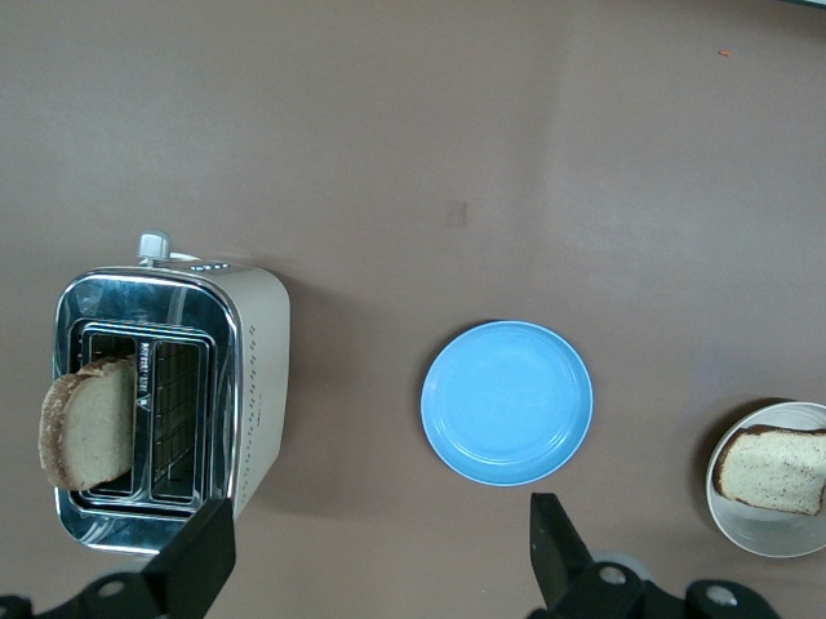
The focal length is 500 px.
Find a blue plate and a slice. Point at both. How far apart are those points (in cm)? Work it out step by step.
Blue plate: pixel (506, 393), depth ~ 59.3 cm
Slice: pixel (769, 467), depth ~ 59.1 cm
Difference across the image ~ 32.7 cm
Depth difference = 59.3 - 59.1 = 0.2 cm
Straight-line distance = sqrt(difference across the image**2 + depth difference**2) = sqrt(32.7**2 + 0.2**2) = 32.7 cm
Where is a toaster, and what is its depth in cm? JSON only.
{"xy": [201, 325], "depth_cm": 40.0}
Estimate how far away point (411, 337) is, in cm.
58.9
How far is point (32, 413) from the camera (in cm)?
59.8
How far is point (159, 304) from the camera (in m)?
0.397
